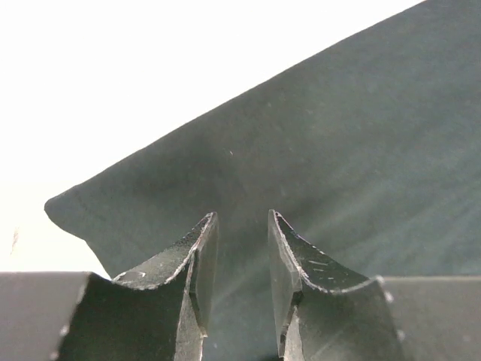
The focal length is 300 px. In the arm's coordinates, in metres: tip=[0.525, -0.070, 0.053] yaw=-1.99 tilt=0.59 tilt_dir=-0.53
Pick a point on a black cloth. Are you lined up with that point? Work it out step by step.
Black cloth: pixel (358, 142)
Going straight down, the gripper lands at: (238, 195)
Offset right in the image ≈ 0.073 m
Offset up in the image ≈ 0.032 m
Image right, in the arm's axes = (cos(yaw), sin(yaw)) = (cos(-1.99), sin(-1.99)) = (-0.407, -0.913)
Image up, in the arm's axes = (-sin(yaw), cos(yaw)) = (0.913, -0.407)
Move = offset right * image right + offset up * image up = 0.073 * (-0.407, -0.913) + 0.032 * (0.913, -0.407) = (0.000, -0.080) m
Target = tip + move = (0.525, -0.070) + (0.000, -0.080) = (0.525, -0.150) m
Distance to move = sqrt(0.000^2 + (-0.080)^2) = 0.080 m
Lined up (within 0.02 m)? 0.080 >= 0.02, so no
